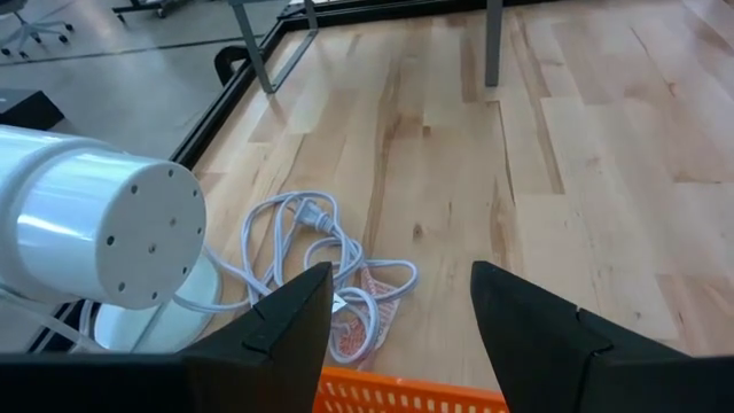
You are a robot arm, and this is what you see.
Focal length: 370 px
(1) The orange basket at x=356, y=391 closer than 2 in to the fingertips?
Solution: no
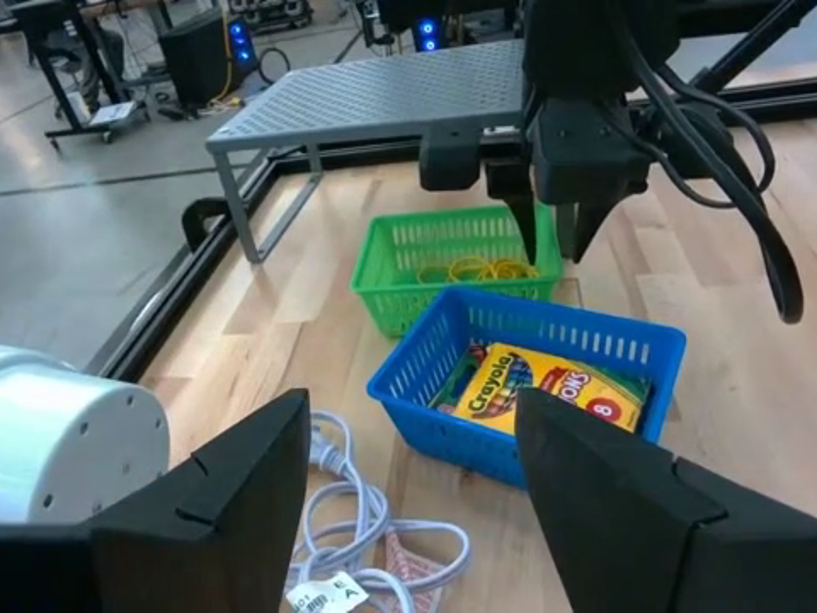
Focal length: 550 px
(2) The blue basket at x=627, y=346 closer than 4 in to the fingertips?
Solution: no
